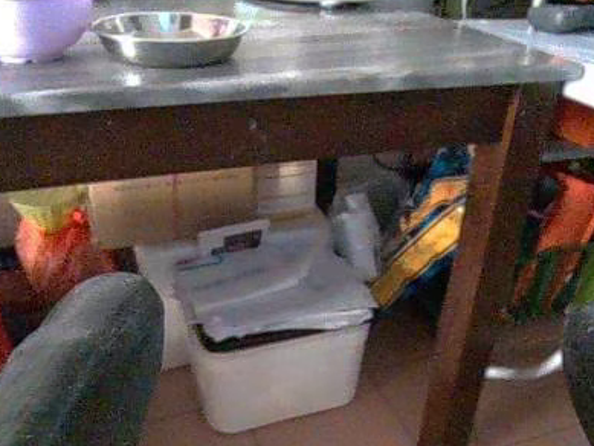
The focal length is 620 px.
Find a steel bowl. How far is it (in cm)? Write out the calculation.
Pixel: (194, 46)
Opposite edges: (101, 39), (240, 39)
Size in the image = 240 - 101 = 139 px
Real size ≈ 13.3 cm
Depth = focal length · real size / size in the image = 620 · 13.3 / 139 = 59.3 cm
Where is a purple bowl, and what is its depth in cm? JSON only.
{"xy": [19, 20], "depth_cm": 54.7}
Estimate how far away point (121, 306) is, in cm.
8.7
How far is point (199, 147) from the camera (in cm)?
60.7
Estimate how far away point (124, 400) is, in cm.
8.2
